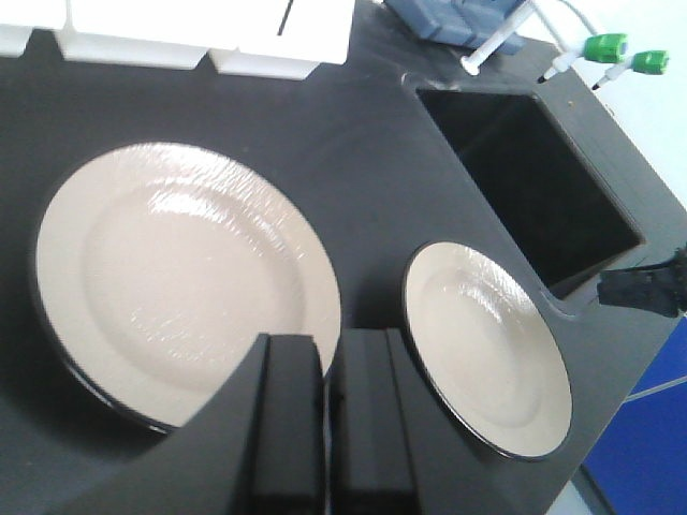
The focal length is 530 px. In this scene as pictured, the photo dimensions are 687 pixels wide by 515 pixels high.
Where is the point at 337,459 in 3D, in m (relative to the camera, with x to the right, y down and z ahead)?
(0.001, 0.035, 0.081)

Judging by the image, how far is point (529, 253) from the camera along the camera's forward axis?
790 millimetres

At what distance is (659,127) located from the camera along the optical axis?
1413mm

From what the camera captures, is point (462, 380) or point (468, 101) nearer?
point (462, 380)

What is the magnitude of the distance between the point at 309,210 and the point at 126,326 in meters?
0.255

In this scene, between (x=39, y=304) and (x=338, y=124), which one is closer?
(x=39, y=304)

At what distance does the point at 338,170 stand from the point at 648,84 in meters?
1.205

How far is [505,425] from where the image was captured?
1.560ft

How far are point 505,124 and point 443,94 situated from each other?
0.183m

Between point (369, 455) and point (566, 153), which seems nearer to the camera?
point (369, 455)

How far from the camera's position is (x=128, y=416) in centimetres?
28.8

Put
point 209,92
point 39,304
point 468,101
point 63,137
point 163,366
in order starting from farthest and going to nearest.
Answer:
point 468,101
point 209,92
point 63,137
point 163,366
point 39,304

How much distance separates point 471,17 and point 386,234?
61.2cm

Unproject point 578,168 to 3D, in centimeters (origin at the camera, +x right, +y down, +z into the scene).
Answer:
(50.0, -13.2, 108.7)

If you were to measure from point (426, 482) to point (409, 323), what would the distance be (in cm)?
38.9

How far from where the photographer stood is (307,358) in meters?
0.104

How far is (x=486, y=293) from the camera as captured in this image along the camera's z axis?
56.8cm

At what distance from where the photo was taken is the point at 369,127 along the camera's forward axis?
701 mm

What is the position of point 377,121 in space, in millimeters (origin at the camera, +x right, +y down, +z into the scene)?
(61, -153, 721)

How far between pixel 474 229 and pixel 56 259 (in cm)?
53.3

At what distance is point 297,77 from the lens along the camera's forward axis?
25.50 inches

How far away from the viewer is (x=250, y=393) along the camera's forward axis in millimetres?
93

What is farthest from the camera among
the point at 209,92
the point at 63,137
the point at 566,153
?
the point at 566,153
